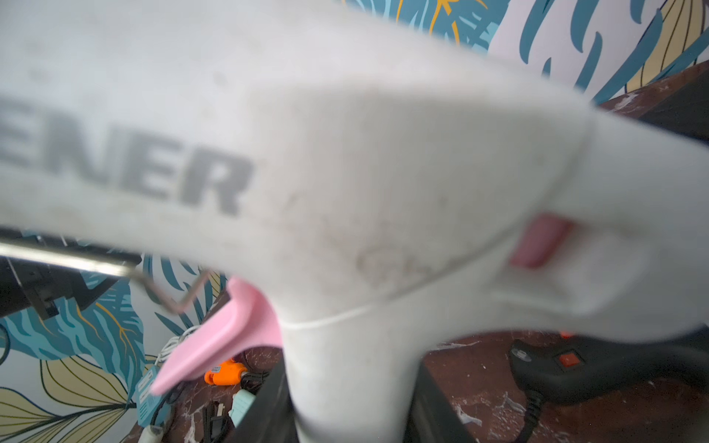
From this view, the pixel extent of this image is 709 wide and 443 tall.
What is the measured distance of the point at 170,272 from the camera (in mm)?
703

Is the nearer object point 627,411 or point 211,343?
point 211,343

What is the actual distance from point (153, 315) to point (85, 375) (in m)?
0.150

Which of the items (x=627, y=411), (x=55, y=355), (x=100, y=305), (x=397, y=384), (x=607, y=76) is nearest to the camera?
(x=397, y=384)

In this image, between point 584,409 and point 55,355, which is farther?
point 55,355

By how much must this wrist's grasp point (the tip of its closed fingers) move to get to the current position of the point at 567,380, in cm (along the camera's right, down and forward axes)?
(15.1, 5.5, 7.7)

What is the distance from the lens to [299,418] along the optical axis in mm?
67

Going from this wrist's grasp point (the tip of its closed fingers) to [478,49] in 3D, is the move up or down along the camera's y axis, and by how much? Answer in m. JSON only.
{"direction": "up", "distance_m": 0.311}

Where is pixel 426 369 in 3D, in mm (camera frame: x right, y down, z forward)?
(25, 45, 80)

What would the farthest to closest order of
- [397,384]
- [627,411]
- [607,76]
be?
[607,76], [627,411], [397,384]

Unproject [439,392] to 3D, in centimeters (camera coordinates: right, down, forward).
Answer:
(2.5, 4.5, 7.0)

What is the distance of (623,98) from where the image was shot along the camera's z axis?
369 millimetres

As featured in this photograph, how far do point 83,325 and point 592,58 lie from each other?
1.068m

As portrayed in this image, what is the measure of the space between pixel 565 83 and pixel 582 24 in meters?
0.075

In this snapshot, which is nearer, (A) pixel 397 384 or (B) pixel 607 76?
(A) pixel 397 384

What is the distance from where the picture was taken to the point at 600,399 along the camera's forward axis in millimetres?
185

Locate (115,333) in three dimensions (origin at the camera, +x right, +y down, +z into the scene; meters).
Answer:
(-0.544, 0.252, 0.581)

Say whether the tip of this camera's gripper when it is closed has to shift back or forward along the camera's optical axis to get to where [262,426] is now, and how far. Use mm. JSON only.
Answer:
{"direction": "back", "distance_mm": 35}

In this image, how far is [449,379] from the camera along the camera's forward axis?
0.814ft

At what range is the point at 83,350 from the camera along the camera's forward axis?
0.533 metres

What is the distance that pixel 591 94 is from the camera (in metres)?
0.409

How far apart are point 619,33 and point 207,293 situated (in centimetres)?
103.5

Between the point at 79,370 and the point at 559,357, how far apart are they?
2.698ft

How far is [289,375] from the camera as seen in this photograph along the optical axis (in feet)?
0.211

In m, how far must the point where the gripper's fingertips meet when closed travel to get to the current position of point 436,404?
0.038

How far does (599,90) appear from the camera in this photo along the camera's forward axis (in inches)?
15.88
